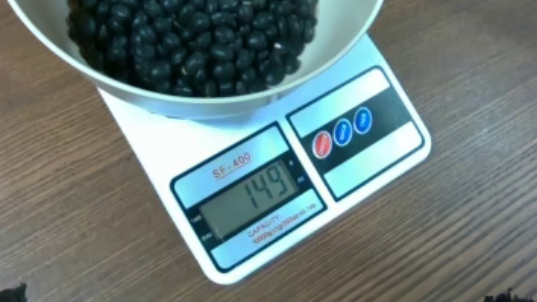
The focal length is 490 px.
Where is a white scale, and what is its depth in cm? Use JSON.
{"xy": [260, 173], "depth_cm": 26.6}
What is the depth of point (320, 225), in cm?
26.8
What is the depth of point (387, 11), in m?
0.33
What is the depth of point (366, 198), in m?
0.29
